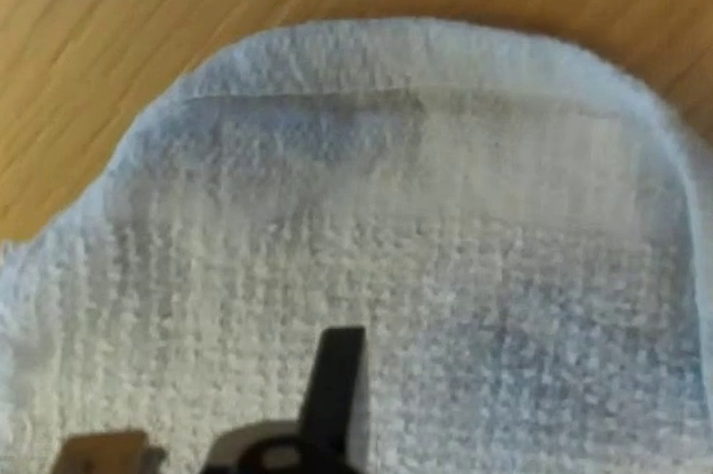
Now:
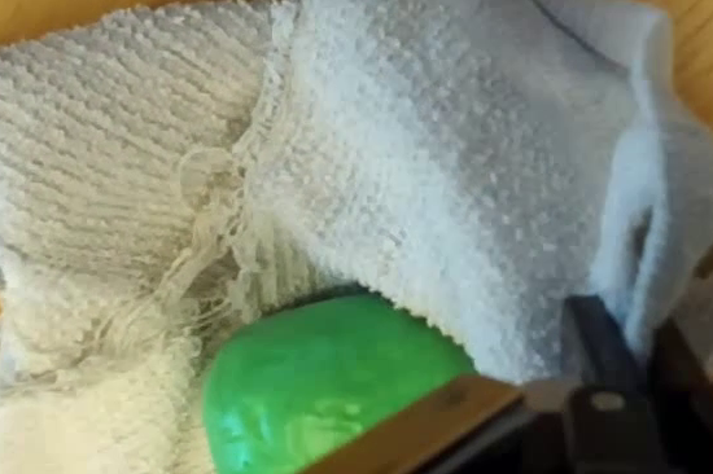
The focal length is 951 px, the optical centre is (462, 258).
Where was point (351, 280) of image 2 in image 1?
out of view
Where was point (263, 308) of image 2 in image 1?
out of view
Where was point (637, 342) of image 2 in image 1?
on the gripper
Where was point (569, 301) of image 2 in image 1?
moved
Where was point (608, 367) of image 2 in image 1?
on the gripper
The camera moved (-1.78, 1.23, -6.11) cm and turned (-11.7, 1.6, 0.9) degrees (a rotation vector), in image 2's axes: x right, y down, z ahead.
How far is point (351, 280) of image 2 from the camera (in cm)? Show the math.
Same point in image 1: out of view, so can't triangulate
Depth ≈ 25.8 cm
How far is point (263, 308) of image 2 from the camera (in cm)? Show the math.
Same point in image 1: out of view, so can't triangulate
Depth ≈ 27.4 cm
